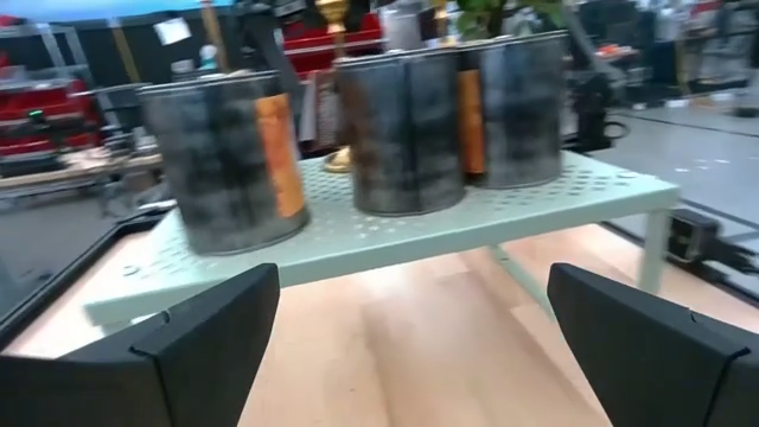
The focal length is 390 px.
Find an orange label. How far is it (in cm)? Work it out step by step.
Position in the image: (273, 108)
Opposite edges: (269, 98), (293, 215)
Apparent size = √((293 − 269)² + (215 − 98)²) = 119 px
Physical size ≈ 6.6 cm
Depth = focal length × physical size / apparent size = 390 × 6.6 / 119 = 21.6 cm
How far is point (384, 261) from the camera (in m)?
0.205
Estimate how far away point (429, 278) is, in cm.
44.6
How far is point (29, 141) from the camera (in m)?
2.237
